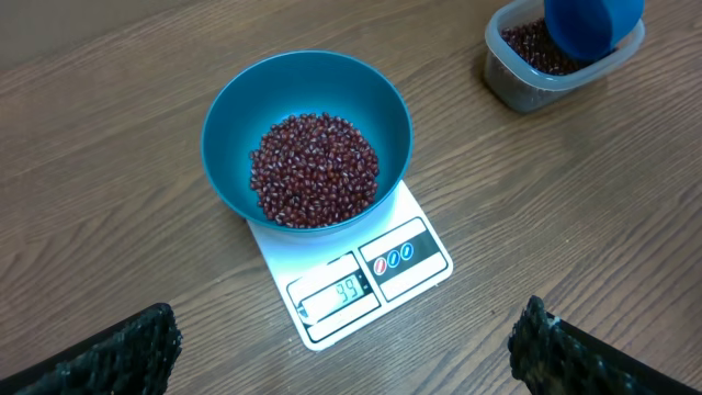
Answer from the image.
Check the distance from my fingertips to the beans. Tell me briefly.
approx 9.5 in
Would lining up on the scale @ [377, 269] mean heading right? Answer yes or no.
yes
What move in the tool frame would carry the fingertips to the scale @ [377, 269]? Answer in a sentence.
Go 0.9 in to the right, 5.1 in down and 7.7 in forward.
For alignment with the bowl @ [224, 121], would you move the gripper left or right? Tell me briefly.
Left, as far as I can tell.
